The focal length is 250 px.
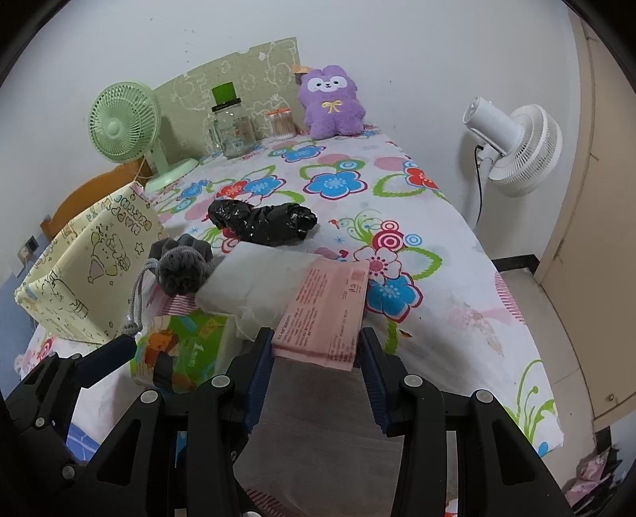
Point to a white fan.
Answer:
[513, 146]

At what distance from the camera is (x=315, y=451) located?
101mm

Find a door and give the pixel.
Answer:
[596,238]

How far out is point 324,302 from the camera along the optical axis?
0.133 metres

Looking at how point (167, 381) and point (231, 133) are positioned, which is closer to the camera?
point (167, 381)

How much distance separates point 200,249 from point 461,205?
0.865 metres

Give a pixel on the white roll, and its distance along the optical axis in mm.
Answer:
(258, 274), 170 mm

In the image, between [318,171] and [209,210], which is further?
[318,171]

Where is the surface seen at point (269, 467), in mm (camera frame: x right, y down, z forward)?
(-24, 102, 96)

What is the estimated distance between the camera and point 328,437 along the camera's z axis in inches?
4.17

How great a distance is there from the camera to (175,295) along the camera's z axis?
0.540ft

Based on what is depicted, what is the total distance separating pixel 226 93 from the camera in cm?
41.7

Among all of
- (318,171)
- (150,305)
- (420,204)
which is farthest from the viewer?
(318,171)

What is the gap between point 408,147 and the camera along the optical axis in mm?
624

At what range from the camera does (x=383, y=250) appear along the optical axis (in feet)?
0.646

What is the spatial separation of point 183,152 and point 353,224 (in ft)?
2.247

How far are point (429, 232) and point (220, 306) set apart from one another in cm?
18.4

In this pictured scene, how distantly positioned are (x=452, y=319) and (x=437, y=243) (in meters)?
0.076

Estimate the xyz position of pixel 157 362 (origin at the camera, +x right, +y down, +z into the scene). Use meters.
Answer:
(-0.102, 0.058, 0.126)

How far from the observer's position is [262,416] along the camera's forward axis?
0.119m

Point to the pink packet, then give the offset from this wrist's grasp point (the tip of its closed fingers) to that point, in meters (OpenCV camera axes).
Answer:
(330, 306), offset (0.007, -0.018, 0.000)
